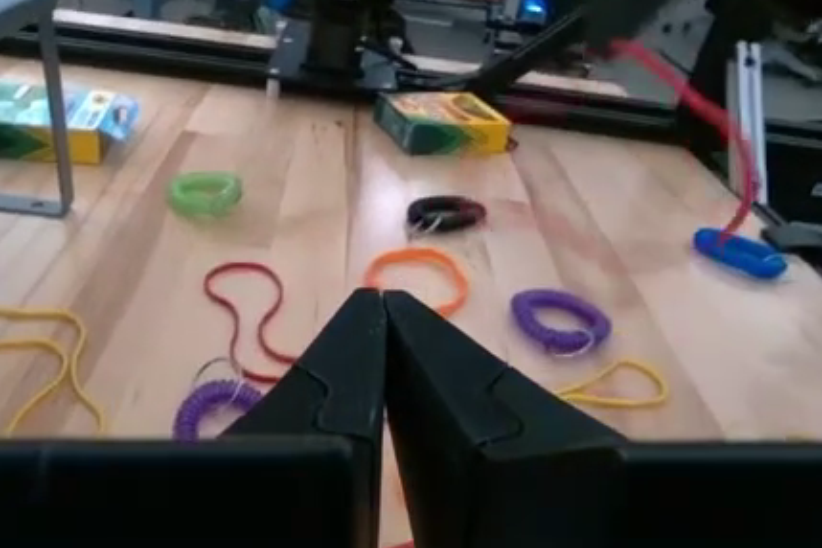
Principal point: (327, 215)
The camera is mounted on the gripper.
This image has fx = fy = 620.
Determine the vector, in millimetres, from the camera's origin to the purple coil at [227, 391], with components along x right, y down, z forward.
(-44, 78, 272)
